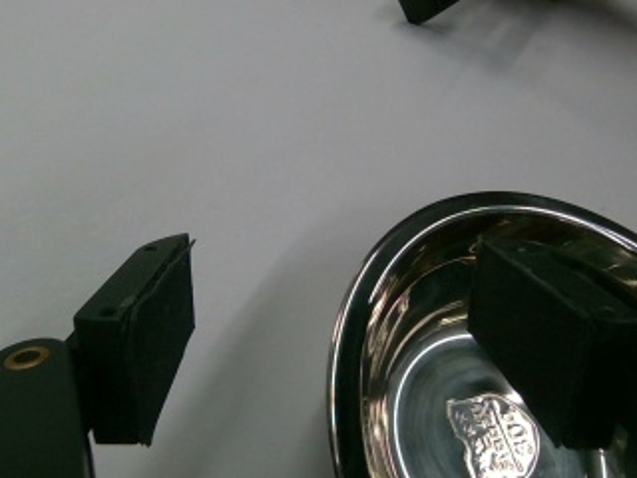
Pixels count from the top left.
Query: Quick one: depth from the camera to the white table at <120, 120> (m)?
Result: 0.183 m
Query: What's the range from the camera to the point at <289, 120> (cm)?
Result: 20.5 cm
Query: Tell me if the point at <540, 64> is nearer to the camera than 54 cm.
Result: yes
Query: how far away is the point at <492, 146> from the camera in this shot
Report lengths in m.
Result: 0.228 m
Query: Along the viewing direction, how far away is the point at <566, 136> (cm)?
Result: 24.6 cm
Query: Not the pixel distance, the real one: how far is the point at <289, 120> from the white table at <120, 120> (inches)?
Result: 3.0 in
